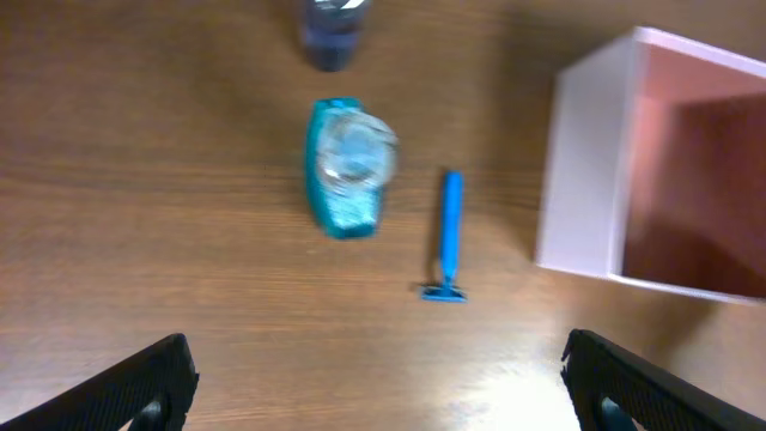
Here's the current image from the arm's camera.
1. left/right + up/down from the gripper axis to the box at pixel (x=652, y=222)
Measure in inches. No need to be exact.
11 inches right, then 4 inches down
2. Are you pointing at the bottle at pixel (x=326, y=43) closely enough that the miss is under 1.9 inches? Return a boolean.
false
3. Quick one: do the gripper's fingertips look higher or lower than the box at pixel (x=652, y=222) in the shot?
lower
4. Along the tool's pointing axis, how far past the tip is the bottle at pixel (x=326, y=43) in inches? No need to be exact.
about 9 inches
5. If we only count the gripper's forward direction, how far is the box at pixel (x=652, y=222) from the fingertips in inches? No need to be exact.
about 11 inches
